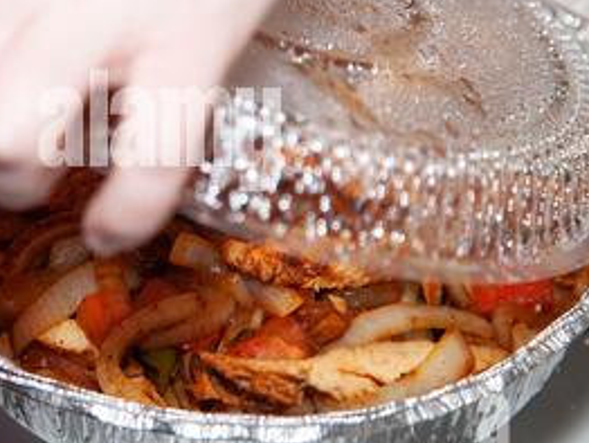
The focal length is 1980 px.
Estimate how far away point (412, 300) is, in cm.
63.8
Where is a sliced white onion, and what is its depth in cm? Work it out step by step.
Pixel: (410, 322)
Edge pixels: (333, 342), (486, 320)
Apparent span = √((486 − 333)² + (342 − 320)²) = 155 px
Physical span ≈ 4.9 cm
Depth = focal length × physical span ÷ apparent span = 1980 × 4.9 ÷ 155 = 62.6 cm
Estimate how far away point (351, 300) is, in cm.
63.7
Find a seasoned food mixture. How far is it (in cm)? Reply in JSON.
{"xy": [219, 313], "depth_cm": 62.7}
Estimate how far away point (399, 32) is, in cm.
61.1
